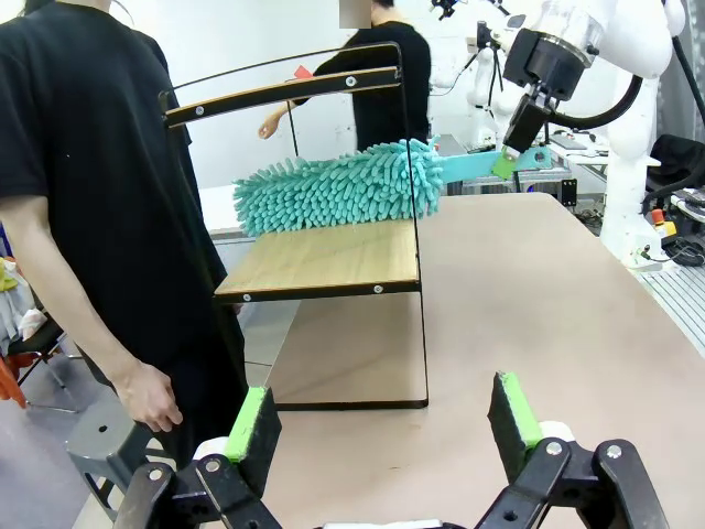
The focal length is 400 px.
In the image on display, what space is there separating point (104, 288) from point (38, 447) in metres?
1.67

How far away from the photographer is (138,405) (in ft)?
1.71

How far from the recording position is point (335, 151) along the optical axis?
3.53 meters

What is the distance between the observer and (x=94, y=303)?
1.597 feet

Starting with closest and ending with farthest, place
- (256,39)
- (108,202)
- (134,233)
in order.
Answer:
(108,202), (134,233), (256,39)

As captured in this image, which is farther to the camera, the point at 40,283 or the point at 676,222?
the point at 676,222

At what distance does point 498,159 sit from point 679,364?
36.2cm

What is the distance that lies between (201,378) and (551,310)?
0.58 m

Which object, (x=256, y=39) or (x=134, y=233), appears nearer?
(x=134, y=233)

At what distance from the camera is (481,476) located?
32.5 centimetres

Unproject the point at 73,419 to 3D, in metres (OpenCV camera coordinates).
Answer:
(-1.407, 0.745, 1.554)

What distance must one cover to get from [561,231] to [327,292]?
657 mm

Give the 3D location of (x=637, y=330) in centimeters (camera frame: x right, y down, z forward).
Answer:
(40.5, 8.5, 46.6)

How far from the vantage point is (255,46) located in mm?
2916

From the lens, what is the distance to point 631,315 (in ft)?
1.63

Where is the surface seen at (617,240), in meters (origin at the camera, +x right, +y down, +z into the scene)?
(0.678, -0.077, 0.870)

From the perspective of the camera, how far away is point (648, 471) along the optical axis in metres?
0.28

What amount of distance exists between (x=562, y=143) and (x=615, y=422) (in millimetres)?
2278

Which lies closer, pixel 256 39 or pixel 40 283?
pixel 40 283

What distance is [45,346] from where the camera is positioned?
1.51m

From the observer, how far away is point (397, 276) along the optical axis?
0.36 m

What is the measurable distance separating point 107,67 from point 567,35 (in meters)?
0.60

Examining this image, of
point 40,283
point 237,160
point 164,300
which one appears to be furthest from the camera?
point 237,160
